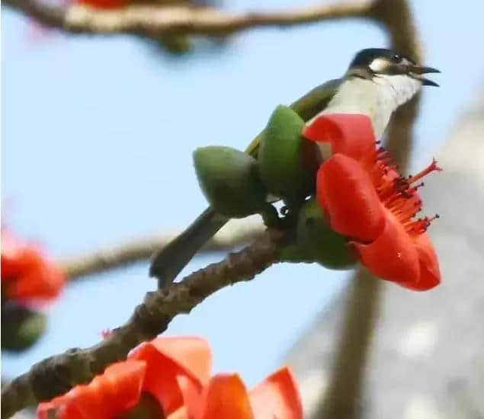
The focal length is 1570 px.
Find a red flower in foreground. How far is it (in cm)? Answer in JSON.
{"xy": [373, 203], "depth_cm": 69.6}
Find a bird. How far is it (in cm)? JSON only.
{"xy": [334, 96], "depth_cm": 86.8}
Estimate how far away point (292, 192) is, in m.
0.723
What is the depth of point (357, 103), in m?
0.838
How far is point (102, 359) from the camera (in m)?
0.726
